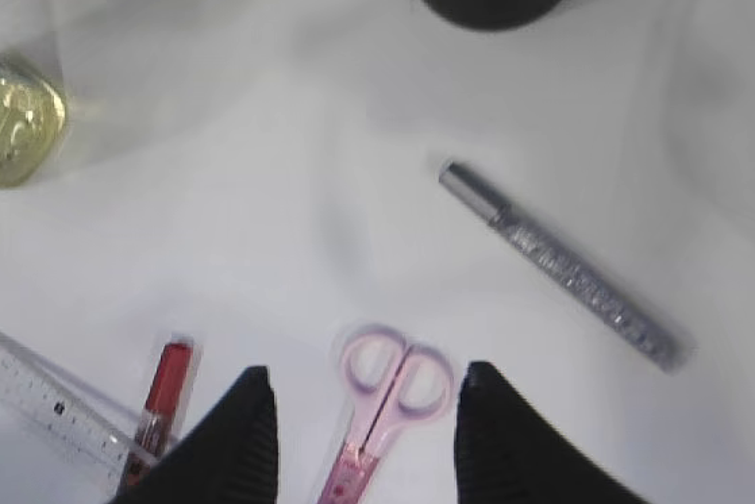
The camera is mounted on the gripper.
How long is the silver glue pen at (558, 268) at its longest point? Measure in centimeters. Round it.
13cm.
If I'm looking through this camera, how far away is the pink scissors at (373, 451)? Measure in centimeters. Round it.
31cm.
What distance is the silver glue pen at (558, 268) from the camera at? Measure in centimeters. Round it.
The silver glue pen at (558, 268) sits about 29cm away.
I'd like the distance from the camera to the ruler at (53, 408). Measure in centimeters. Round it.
Estimated at 33cm.
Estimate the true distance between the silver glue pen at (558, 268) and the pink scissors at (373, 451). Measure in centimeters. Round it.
12cm
